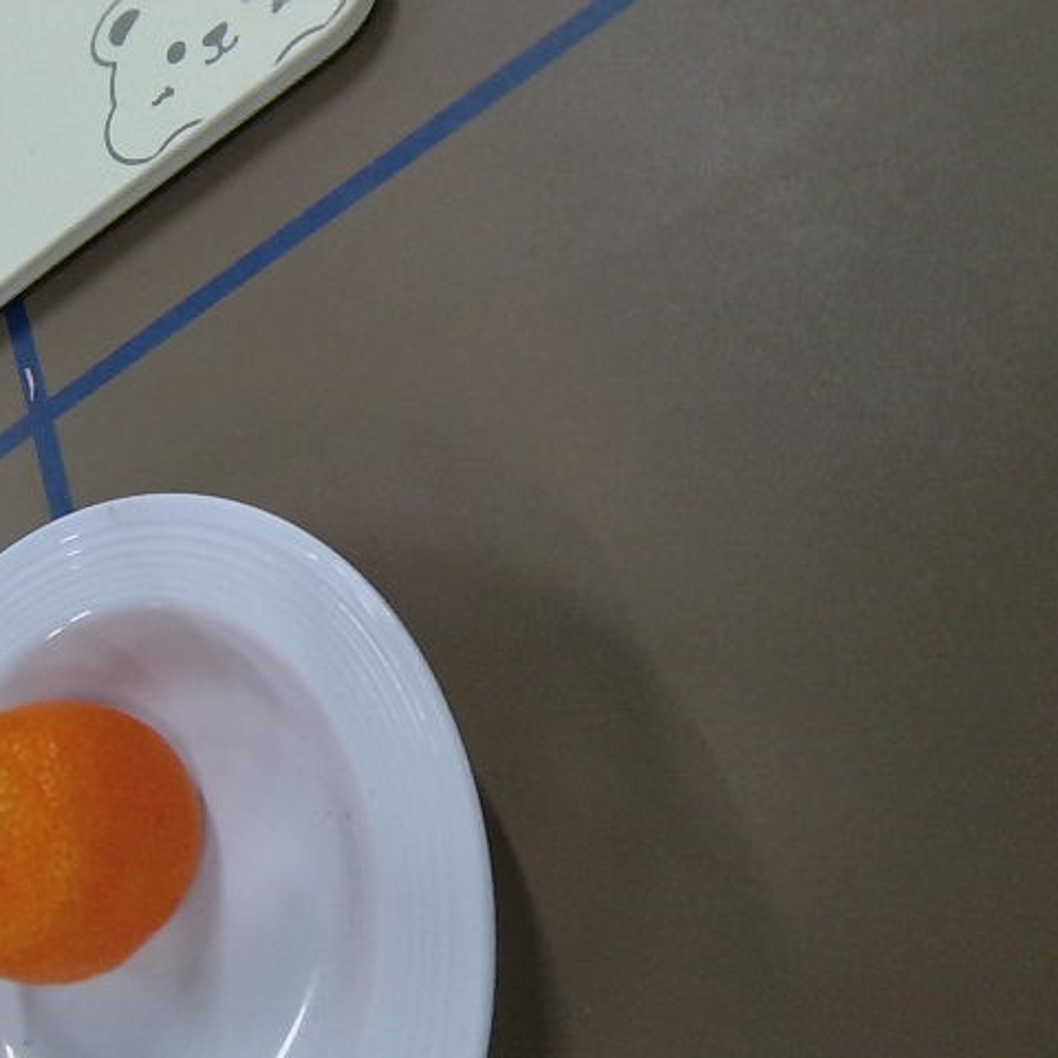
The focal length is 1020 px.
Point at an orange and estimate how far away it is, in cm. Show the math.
Location: (58, 836)
Endpoints: (23, 982), (92, 704)
Apparent size = √((92 - 23)² + (982 - 704)²) = 286 px
Real size ≈ 6.9 cm
Depth = focal length × real size / apparent size = 1020 × 6.9 / 286 = 24.6 cm
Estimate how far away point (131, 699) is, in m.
0.30
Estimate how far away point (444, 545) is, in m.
0.28
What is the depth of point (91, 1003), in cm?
28.1
